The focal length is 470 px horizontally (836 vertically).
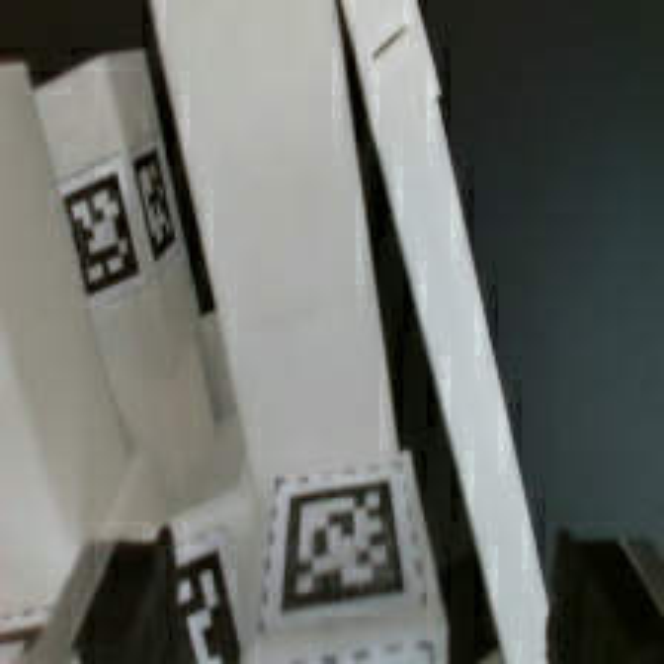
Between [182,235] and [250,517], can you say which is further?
[182,235]

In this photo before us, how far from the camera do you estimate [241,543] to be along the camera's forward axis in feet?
0.346

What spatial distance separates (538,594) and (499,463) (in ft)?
0.128

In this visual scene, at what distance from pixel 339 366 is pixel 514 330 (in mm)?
124

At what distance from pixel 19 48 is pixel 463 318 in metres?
0.172

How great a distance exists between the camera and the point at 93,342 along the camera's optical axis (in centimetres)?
12.2

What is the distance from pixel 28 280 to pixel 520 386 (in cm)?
17.6

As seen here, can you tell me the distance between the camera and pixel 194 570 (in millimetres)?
107

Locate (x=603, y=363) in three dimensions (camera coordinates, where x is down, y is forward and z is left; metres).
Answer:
(0.009, 0.199, -0.113)

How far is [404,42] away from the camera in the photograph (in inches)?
5.85

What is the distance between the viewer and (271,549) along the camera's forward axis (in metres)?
0.087

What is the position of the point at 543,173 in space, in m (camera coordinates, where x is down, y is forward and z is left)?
(-0.034, 0.184, -0.081)

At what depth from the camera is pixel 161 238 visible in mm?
165

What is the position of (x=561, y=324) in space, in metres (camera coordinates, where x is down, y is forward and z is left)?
(-0.001, 0.195, -0.094)

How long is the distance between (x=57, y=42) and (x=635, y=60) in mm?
216

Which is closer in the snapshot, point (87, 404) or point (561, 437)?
point (87, 404)

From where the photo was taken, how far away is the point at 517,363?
0.198 metres

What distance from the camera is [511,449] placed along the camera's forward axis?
17.6 centimetres

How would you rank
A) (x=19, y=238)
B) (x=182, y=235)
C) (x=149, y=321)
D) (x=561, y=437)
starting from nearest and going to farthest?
(x=19, y=238)
(x=149, y=321)
(x=182, y=235)
(x=561, y=437)

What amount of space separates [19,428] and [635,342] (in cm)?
21.7

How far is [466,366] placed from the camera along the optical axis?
168 mm

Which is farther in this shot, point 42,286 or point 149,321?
point 149,321

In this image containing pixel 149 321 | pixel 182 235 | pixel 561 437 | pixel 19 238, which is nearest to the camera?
pixel 19 238
